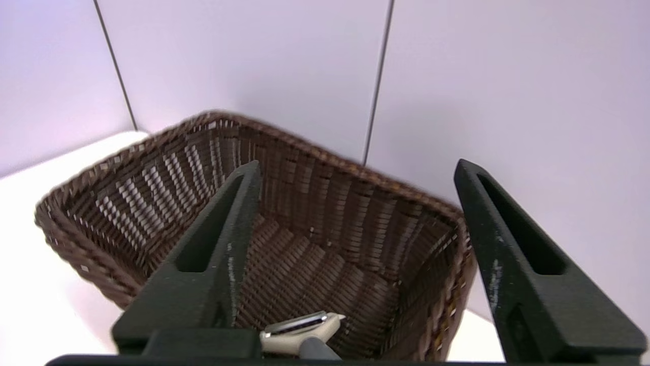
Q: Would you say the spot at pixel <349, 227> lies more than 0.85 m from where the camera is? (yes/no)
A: No
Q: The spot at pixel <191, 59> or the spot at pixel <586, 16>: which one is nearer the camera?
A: The spot at pixel <586, 16>, I think.
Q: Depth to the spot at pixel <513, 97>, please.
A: Depth: 0.22 m.
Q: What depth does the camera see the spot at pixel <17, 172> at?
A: I'd say 0.45 m.
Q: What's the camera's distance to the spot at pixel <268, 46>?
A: Estimated at 0.32 m.
